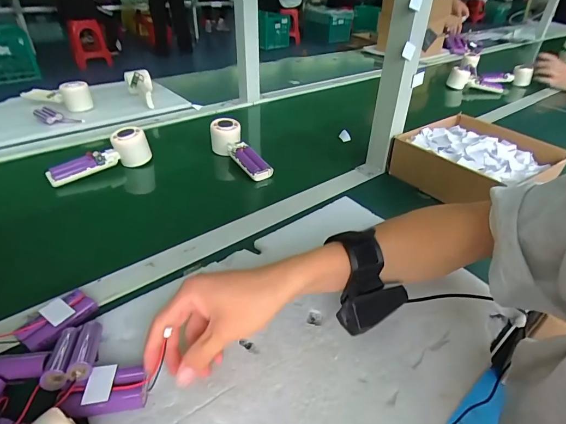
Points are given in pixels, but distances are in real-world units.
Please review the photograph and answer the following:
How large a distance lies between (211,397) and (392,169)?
0.473 metres

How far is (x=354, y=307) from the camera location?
0.315 m

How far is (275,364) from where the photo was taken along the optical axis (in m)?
0.332

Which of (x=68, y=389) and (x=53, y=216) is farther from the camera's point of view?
(x=53, y=216)

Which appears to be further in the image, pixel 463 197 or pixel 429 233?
pixel 463 197

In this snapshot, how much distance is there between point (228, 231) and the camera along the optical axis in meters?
0.496

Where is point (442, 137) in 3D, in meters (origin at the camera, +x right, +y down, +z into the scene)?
(0.274, -0.128, 0.593)

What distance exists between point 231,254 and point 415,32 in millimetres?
417

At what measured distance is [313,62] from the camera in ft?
4.393

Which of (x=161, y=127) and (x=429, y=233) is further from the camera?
(x=161, y=127)

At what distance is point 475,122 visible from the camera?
0.678 m

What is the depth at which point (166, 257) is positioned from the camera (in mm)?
453

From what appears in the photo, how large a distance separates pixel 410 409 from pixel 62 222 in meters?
0.586

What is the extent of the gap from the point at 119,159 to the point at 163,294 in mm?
337

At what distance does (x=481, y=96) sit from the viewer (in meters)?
1.100

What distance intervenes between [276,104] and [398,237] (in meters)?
0.713

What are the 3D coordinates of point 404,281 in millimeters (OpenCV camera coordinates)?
(127, 72, 363)

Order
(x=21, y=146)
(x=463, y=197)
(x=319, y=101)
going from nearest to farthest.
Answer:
(x=463, y=197), (x=21, y=146), (x=319, y=101)

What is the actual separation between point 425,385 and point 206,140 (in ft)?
1.893

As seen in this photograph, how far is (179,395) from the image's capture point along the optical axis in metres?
0.306

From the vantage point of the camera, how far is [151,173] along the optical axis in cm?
66.0

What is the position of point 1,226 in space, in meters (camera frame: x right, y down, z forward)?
(-0.433, 0.022, 0.558)

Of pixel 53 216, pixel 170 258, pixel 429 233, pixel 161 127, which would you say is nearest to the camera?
pixel 429 233
